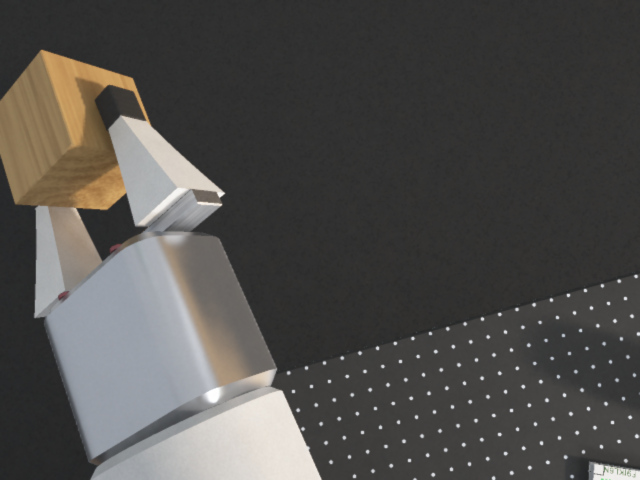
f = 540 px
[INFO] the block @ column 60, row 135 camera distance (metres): 0.19
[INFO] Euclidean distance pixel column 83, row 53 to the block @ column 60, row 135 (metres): 1.26
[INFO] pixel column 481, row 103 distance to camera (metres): 1.27
